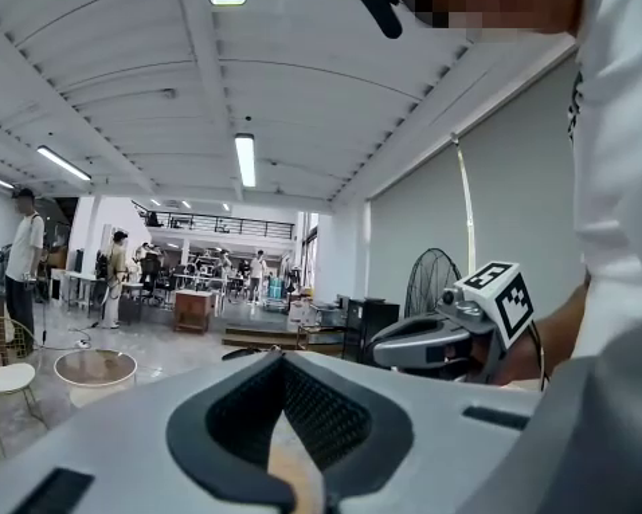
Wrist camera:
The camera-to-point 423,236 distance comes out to 7.0 ft.
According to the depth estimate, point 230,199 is 11.9 ft from the camera.
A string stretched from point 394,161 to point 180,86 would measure 8.0 ft.
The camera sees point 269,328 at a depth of 11.9 ft.
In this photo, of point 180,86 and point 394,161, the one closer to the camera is point 180,86.
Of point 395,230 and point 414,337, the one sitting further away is point 395,230.
